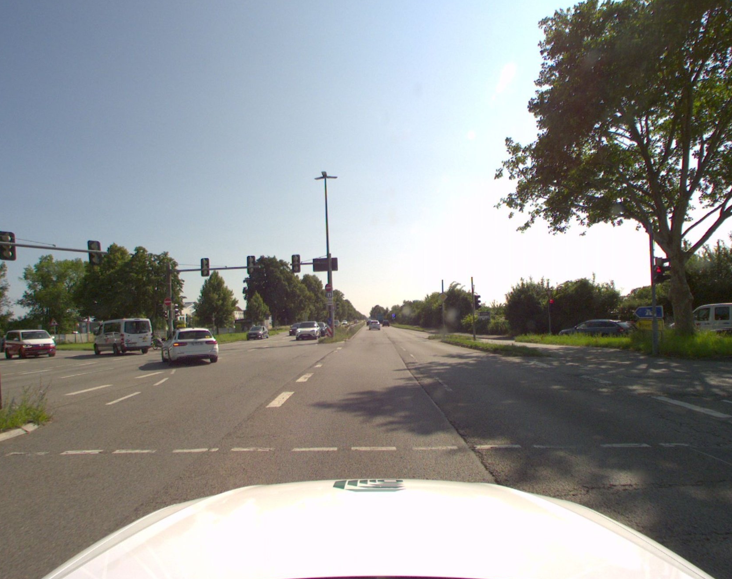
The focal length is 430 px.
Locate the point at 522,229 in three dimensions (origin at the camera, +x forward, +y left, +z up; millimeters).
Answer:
(23924, -8641, 3260)

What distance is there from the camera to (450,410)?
22.3 ft

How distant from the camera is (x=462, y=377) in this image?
34.3ft

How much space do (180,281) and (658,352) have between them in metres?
60.8

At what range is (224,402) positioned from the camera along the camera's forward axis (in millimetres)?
7950

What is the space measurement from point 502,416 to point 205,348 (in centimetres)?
1273

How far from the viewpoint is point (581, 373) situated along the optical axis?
1055cm

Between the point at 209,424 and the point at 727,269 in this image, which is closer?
the point at 209,424

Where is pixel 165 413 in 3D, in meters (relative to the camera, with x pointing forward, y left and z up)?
(7.16, 3.44, -2.10)

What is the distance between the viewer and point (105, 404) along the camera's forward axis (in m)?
8.19

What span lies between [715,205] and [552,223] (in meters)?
7.28

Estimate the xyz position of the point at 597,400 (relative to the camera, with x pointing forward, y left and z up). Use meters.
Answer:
(7.35, -4.02, -1.91)

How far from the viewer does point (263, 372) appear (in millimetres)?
12728

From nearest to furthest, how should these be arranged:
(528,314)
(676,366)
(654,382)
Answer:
1. (654,382)
2. (676,366)
3. (528,314)

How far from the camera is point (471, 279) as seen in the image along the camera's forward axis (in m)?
33.2

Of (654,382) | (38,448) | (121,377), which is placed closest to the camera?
(38,448)

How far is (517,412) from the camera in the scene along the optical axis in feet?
21.7

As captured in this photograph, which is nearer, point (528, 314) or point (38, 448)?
point (38, 448)

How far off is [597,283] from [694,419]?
3380 centimetres

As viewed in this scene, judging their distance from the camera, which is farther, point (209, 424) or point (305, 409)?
point (305, 409)

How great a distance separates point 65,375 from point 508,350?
54.7 ft

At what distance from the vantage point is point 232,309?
230ft

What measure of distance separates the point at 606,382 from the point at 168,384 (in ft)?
34.3
